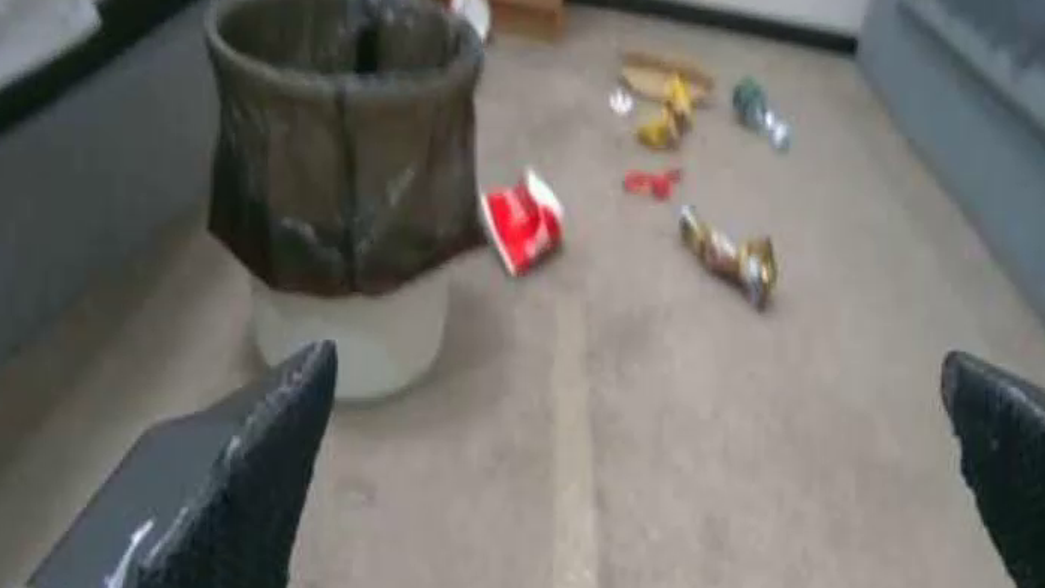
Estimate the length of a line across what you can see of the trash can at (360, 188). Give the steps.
Actual size ≈ 24.0 cm
Opposite edges: (211, 188), (476, 188)
Size in pixels = 476 - 211 = 265 px
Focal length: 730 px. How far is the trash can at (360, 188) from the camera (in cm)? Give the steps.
Depth = focal length · actual size / size in pixels = 730 · 24.0 / 265 = 66.1 cm
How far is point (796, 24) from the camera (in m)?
1.92
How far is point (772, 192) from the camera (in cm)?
126.3
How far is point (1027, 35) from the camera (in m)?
1.14
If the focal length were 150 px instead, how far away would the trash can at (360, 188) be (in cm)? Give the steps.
Depth = focal length · actual size / size in pixels = 150 · 24.0 / 265 = 13.6 cm
